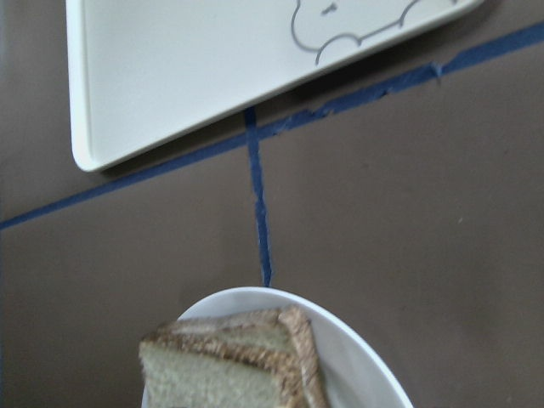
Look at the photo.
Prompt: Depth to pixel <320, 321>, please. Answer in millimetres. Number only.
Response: 211

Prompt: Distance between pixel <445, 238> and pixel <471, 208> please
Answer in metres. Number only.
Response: 0.020

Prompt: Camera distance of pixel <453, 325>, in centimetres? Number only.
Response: 20.4

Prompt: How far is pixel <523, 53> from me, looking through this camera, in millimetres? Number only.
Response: 196

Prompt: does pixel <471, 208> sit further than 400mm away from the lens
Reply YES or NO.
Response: NO

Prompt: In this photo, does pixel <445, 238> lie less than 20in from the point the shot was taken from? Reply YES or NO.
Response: YES

